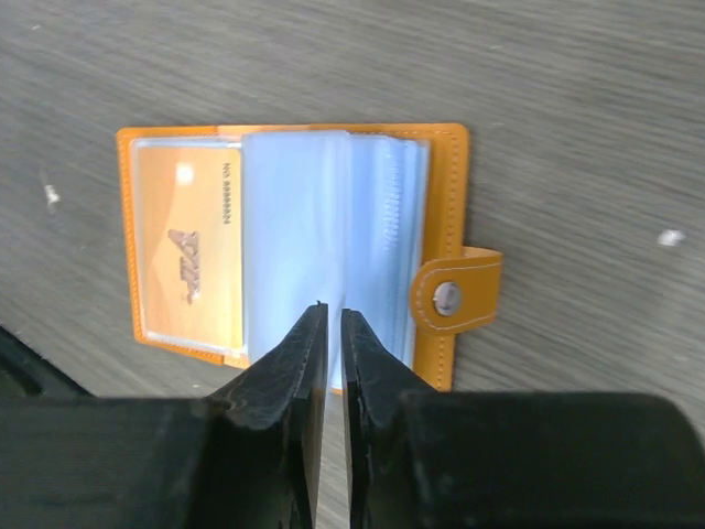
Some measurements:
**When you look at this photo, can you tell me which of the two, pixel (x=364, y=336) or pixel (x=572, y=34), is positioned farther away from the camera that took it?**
pixel (x=572, y=34)

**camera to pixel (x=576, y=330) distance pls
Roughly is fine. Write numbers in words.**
one hundred fifty-five millimetres

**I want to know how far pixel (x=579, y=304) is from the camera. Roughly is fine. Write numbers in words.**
one hundred fifty-three millimetres

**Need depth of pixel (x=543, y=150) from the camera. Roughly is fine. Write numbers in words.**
one hundred fifty millimetres

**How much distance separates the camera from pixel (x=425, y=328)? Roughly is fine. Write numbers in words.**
one hundred forty-six millimetres

